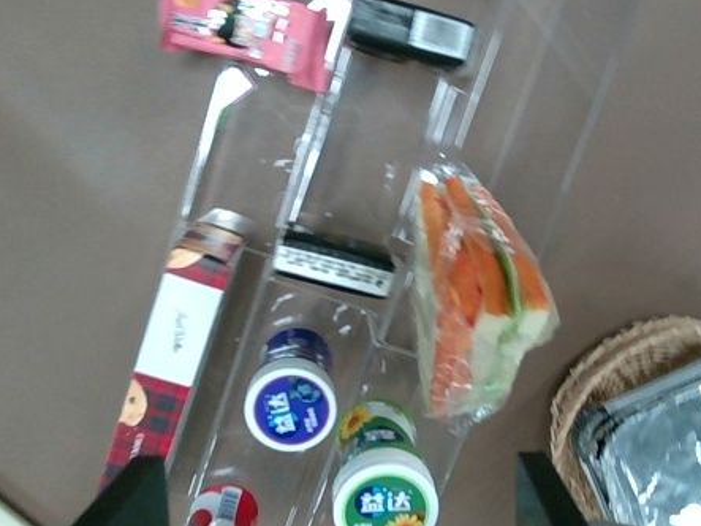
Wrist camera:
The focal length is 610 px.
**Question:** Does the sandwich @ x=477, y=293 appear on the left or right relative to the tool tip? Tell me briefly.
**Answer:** Right, judging by the image.

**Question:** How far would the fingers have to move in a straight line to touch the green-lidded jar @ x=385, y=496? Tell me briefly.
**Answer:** I estimate 17.6 centimetres.

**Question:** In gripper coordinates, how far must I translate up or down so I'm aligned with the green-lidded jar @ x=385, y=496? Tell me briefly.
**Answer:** Go 9.4 centimetres down.

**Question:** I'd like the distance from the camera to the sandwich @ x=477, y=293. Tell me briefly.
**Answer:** 28.4 centimetres.

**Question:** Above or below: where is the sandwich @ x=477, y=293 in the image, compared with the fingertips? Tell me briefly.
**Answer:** In the image, the sandwich @ x=477, y=293 is above the fingertips.

